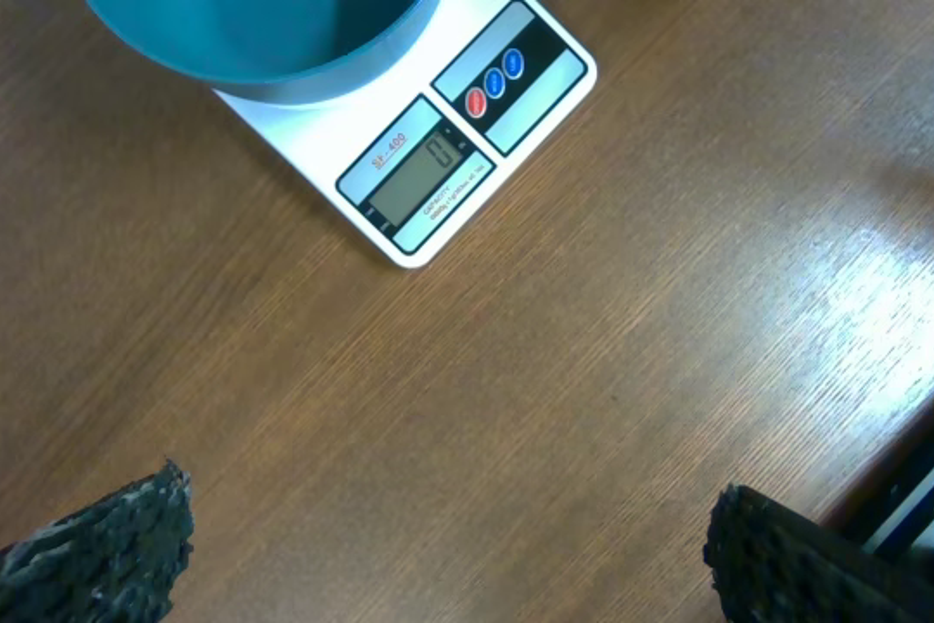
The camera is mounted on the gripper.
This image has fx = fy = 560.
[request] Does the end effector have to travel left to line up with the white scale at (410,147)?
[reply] Yep
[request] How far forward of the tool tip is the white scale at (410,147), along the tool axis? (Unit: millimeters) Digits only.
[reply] 233
